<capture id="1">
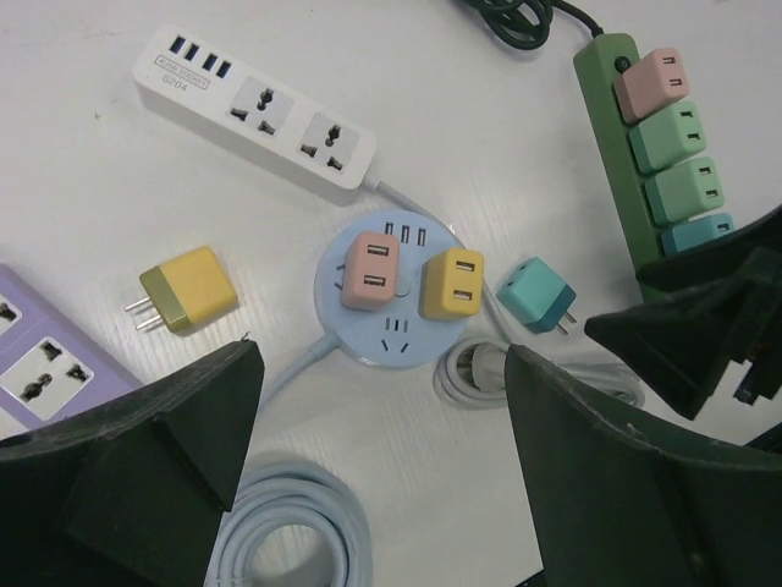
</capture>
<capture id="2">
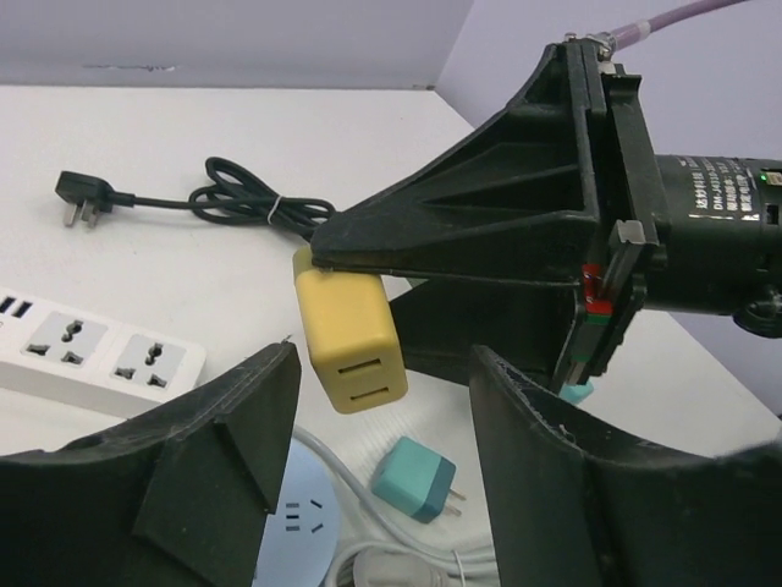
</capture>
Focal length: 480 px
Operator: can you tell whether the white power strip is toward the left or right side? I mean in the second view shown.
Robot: left
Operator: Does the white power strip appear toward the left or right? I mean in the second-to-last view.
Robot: left
